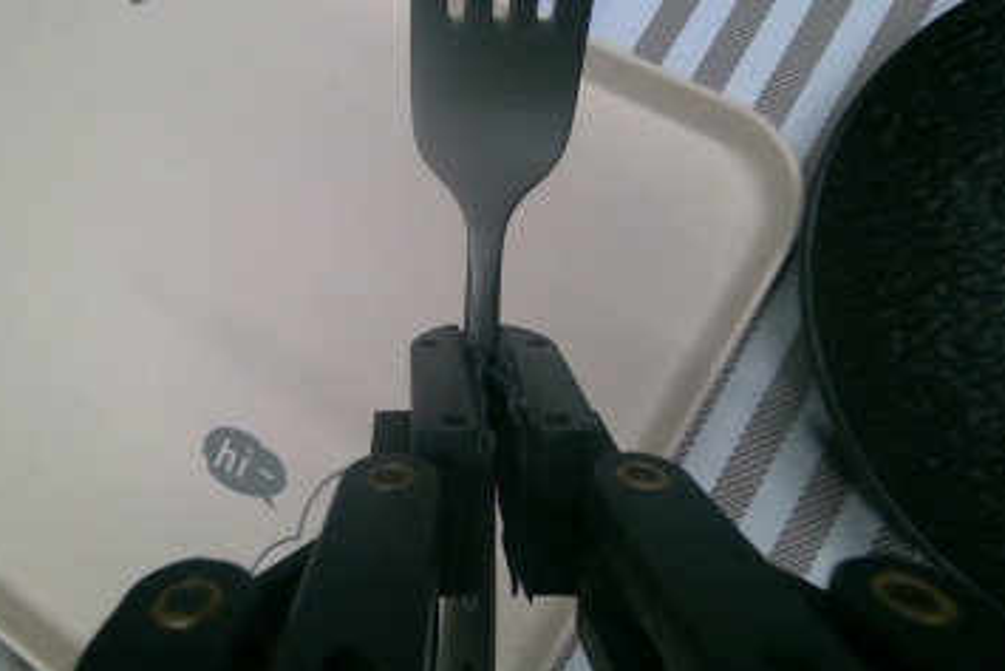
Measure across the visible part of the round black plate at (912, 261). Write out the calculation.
True size ~ 14.2 cm
Edges: (914, 41), (914, 533)
Size in the image = 533 - 41 = 492 px
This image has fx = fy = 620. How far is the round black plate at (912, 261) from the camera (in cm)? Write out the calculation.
Depth = focal length * true size / size in the image = 620 * 14.2 / 492 = 17.9 cm
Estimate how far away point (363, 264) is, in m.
0.21
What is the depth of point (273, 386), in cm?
21.2
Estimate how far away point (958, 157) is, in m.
0.18
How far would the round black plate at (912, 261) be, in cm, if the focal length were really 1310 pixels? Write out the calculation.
Depth = focal length * true size / size in the image = 1310 * 14.2 / 492 = 37.8 cm
